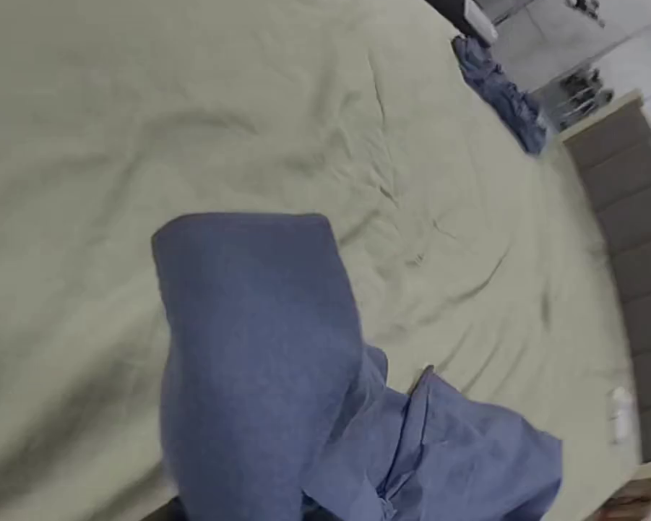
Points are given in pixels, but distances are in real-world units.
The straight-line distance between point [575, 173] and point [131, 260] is 144.2 centimetres.
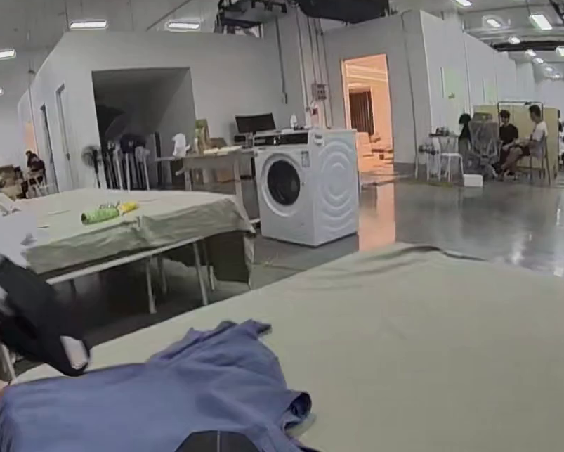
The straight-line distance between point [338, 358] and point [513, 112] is 708.0 centimetres.
